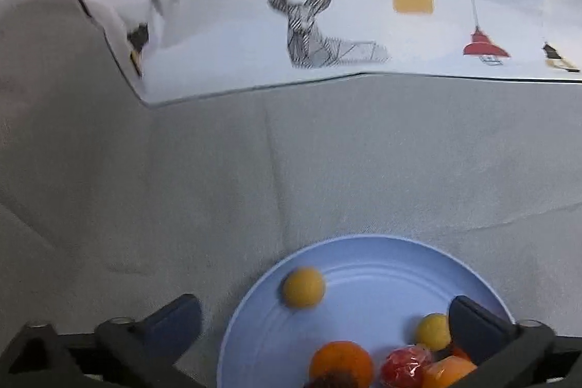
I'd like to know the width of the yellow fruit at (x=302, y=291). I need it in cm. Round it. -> 3 centimeters
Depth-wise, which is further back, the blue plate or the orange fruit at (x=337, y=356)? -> The blue plate
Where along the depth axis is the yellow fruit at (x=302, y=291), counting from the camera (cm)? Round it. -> 26 centimeters
